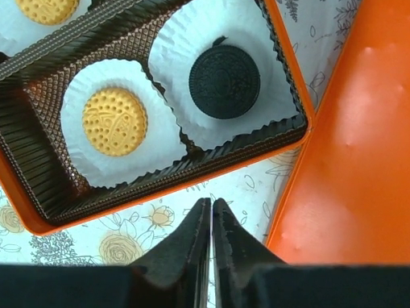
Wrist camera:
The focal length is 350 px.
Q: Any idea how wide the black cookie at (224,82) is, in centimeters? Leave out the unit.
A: 4.6
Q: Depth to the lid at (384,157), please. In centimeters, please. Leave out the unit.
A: 22.5
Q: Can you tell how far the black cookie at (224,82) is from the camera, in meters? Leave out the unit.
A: 0.224
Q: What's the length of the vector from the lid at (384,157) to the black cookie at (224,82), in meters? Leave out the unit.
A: 0.114
